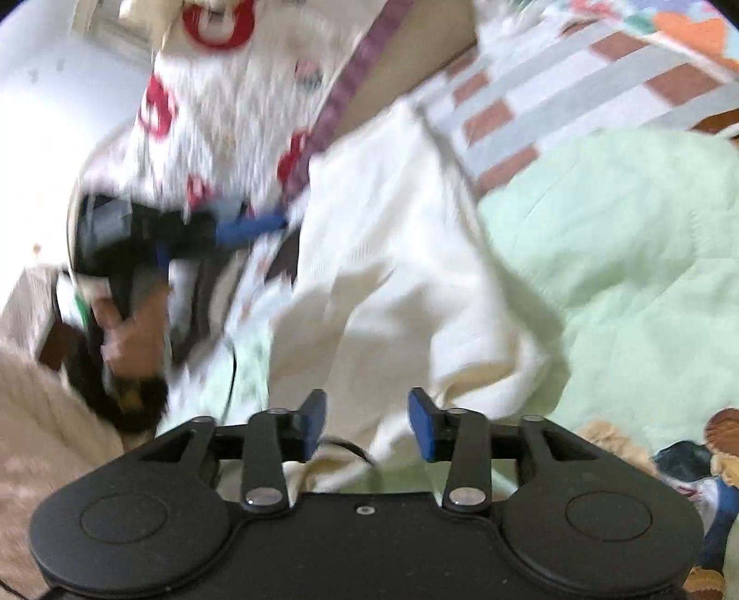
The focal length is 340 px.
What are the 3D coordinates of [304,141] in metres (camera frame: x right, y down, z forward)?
(-0.149, -0.454, 0.794)

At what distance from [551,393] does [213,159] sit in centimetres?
102.0

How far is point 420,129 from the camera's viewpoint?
0.46 metres

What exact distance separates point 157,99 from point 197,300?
62.6cm

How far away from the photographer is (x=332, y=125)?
745mm

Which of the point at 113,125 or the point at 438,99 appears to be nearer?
the point at 438,99

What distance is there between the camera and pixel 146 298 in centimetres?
25.8

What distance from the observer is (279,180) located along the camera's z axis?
35.67 inches

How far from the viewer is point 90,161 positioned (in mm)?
1508

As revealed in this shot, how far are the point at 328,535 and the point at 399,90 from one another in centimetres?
81.3

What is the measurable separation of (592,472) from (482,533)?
0.097ft

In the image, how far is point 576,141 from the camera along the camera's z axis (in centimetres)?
23.1

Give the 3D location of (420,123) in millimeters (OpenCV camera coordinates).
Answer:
(92, -311, 480)

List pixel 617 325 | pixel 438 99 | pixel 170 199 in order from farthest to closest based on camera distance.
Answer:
pixel 170 199, pixel 438 99, pixel 617 325

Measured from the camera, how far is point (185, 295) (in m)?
0.87

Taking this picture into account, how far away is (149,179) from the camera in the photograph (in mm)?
983

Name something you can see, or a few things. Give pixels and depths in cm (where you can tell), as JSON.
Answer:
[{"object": "pale green quilted bedcover", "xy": [623, 258]}, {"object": "cream garment", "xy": [396, 276]}, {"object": "brown-and-grey checked sheet", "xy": [554, 93], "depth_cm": 28.6}]

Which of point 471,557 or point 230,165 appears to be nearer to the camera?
point 471,557
